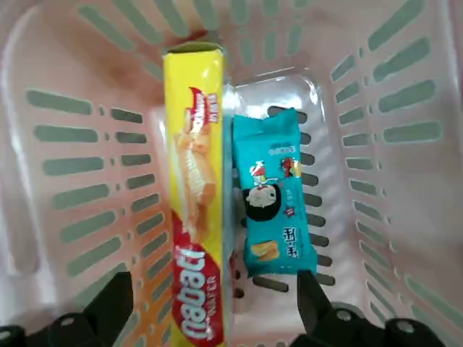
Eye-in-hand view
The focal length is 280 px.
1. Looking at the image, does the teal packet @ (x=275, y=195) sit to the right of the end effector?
Yes.
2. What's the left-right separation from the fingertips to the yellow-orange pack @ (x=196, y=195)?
Left 1.1 centimetres.
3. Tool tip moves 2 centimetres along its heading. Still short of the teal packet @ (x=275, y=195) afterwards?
Yes.
